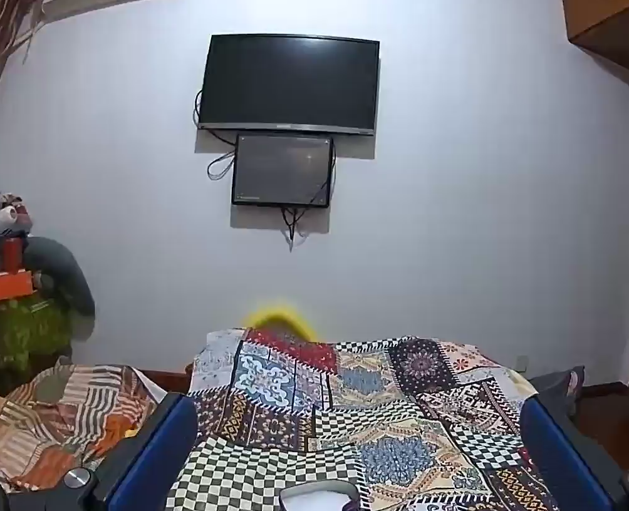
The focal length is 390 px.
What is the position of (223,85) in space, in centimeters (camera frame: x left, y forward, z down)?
(38.7, 146.0, -70.5)

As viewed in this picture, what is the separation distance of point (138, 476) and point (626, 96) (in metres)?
2.557

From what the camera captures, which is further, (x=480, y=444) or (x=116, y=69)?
(x=116, y=69)

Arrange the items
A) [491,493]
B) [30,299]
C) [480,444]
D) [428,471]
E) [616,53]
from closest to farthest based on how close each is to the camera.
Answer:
[491,493], [428,471], [480,444], [30,299], [616,53]

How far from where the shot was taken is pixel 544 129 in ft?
5.147

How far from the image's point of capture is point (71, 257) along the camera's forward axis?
1.442 metres

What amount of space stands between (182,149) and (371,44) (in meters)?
0.915

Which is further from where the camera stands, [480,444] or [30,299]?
[30,299]

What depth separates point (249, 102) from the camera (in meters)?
1.470

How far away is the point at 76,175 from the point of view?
153.9 centimetres

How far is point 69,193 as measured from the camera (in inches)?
60.79

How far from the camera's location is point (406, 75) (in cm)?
153.5

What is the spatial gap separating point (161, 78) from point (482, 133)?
1468mm

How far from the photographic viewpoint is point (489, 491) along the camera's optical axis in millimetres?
398

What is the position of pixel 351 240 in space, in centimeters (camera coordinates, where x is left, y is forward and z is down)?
(-15.3, 161.0, -6.5)

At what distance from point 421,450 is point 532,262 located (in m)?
1.459

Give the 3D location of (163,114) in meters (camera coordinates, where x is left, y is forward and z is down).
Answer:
(0.676, 1.530, -0.626)

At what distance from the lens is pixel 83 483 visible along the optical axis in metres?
0.064

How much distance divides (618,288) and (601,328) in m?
0.256

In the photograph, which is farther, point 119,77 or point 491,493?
point 119,77

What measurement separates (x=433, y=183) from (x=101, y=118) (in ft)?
5.070

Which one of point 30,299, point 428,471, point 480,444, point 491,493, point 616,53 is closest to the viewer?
point 491,493

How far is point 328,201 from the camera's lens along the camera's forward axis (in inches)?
60.34
